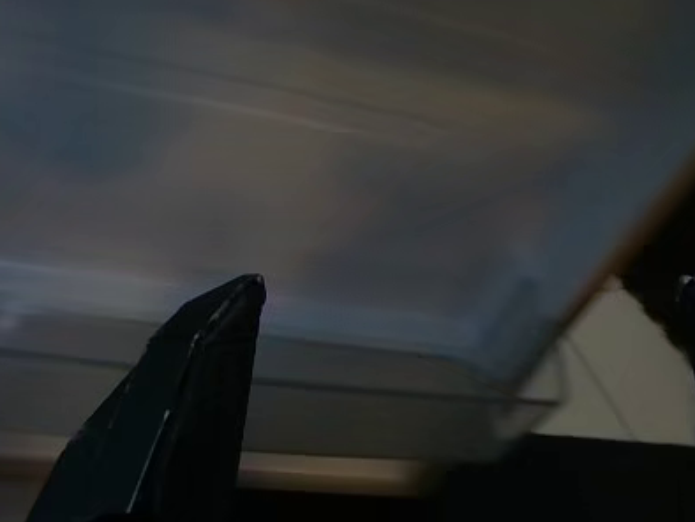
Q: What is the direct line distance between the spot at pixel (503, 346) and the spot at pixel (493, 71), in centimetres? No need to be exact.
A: Around 20 cm.
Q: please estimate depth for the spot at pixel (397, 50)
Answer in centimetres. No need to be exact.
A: Somewhere near 34 cm.
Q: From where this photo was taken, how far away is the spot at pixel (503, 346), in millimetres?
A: Estimated at 471 mm.
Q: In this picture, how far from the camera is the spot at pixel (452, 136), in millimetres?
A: About 387 mm from the camera.
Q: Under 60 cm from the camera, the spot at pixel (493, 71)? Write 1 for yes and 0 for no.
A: 1
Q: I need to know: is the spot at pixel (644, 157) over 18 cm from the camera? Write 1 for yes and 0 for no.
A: 1
